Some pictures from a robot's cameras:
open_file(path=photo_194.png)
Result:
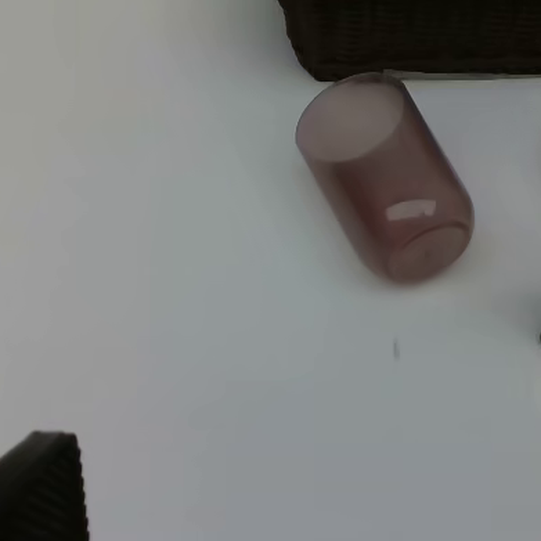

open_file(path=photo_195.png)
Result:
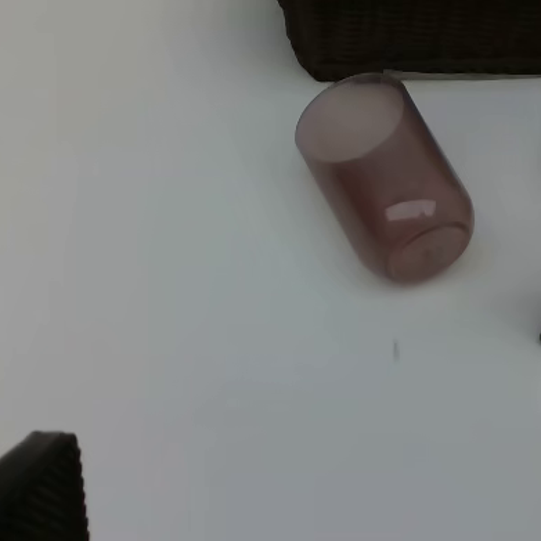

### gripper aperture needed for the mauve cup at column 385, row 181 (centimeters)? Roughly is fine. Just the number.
6

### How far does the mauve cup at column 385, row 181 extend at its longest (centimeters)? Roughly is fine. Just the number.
11

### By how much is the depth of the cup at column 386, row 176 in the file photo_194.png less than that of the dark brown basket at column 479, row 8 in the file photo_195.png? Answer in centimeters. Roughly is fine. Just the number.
7

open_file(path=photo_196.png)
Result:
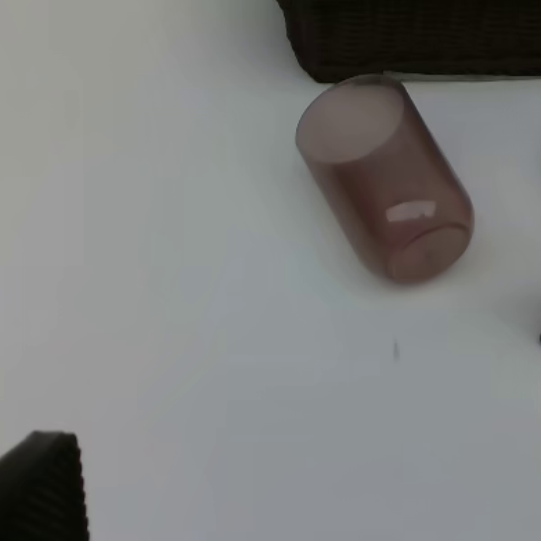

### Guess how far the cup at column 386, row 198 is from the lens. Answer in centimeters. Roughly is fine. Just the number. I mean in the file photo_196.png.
41

